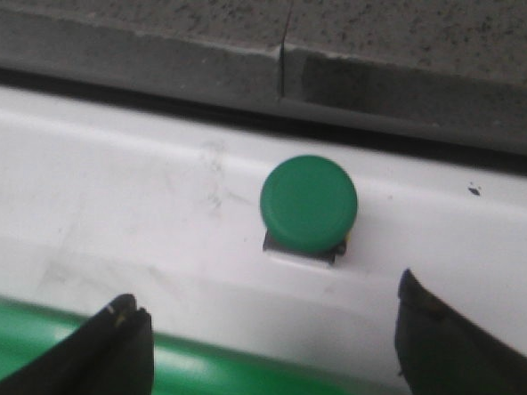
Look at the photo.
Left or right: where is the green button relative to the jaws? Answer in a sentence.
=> Compared with the jaws, the green button is off to the right.
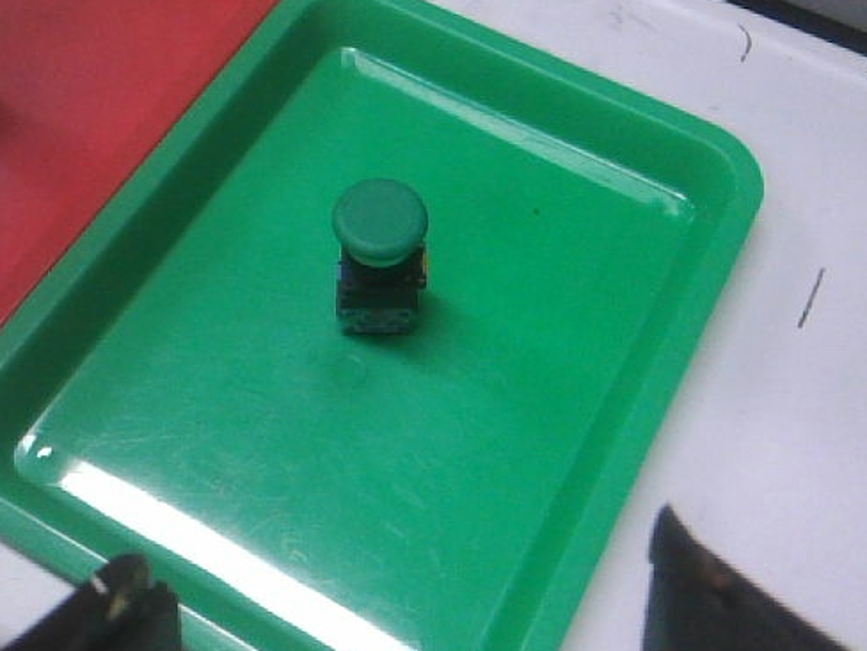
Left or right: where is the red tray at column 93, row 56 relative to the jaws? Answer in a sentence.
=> Compared with the jaws, the red tray at column 93, row 56 is off to the left.
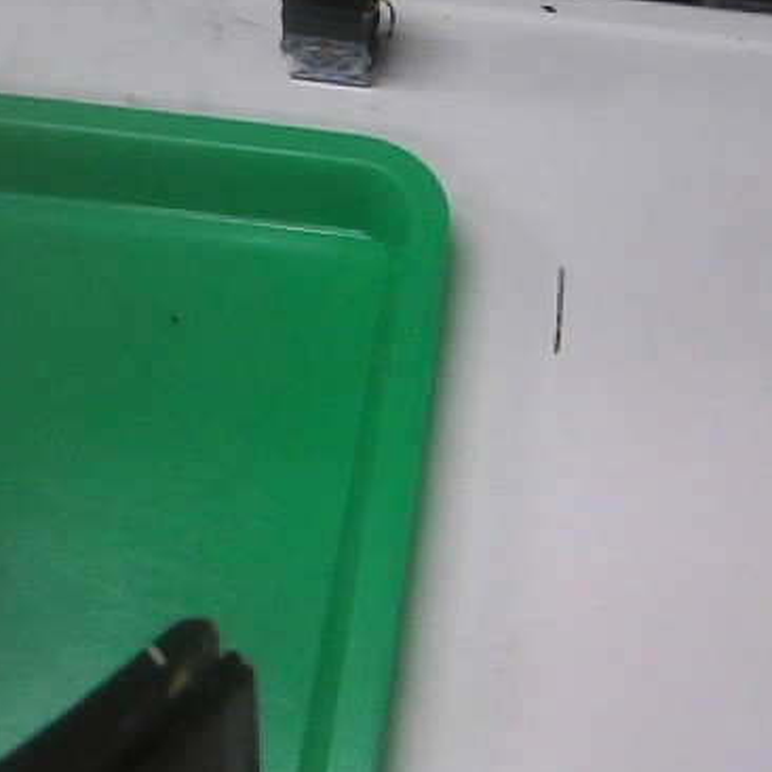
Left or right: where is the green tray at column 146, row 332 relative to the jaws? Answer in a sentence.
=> Compared with the jaws, the green tray is off to the left.
